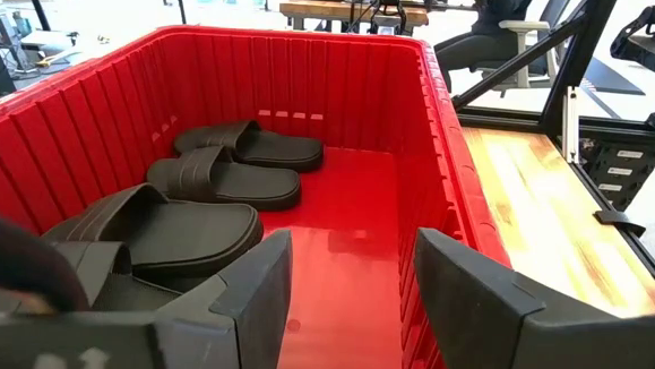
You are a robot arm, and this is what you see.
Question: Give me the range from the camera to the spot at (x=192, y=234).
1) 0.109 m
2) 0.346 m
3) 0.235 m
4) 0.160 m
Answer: 2

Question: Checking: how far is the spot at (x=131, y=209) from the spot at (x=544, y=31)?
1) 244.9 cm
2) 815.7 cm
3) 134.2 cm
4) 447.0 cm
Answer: 1

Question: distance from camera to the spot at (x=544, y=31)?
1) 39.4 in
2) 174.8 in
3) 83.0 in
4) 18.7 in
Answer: 3

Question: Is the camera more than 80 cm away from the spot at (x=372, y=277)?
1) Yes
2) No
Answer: 2

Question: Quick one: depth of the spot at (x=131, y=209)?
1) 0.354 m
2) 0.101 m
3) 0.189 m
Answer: 1

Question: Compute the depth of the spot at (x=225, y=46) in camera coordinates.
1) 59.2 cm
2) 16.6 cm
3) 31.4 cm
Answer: 1

